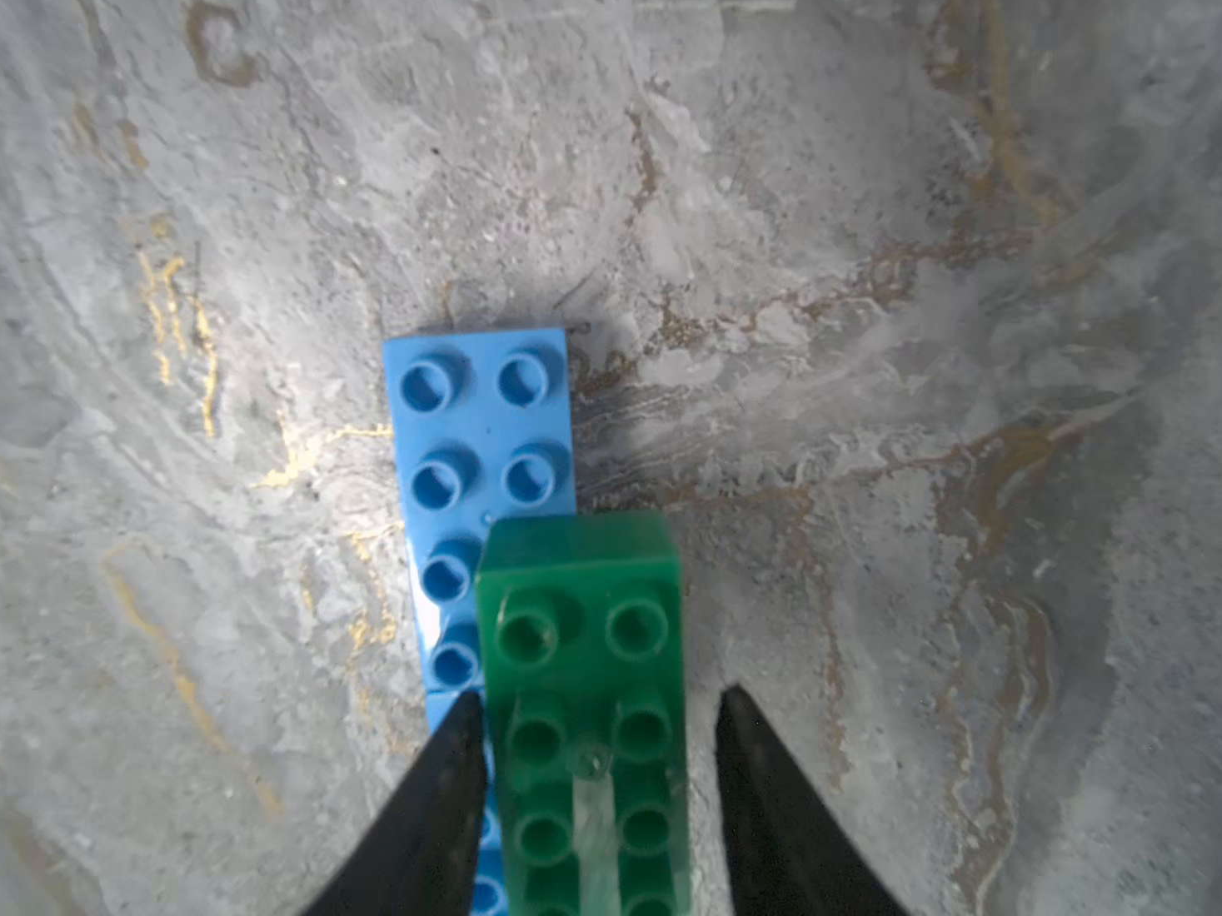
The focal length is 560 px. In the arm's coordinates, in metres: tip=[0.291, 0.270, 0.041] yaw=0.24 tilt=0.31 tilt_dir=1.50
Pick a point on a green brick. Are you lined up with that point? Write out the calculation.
Green brick: pixel (578, 580)
Where the gripper would land: (611, 725)
Offset right in the picture ≈ -0.005 m
Offset up in the picture ≈ 0.028 m
Picture right, in the arm's axes = (cos(yaw), sin(yaw)) = (cos(0.24), sin(0.24)) = (0.971, 0.238)
Picture up, in the arm's axes = (-sin(yaw), cos(yaw)) = (-0.238, 0.971)
Move = offset right × picture right + offset up × picture up = -0.005 × (0.971, 0.238) + 0.028 × (-0.238, 0.971) = (-0.012, 0.026) m
New position = tip + move = (0.291, 0.270) + (-0.012, 0.026) = (0.279, 0.296) m
Length of the move = √((-0.012)² + 0.026²) = 0.029 m
Lined up (within 0.02 m)? 0.029 ≥ 0.02, so no
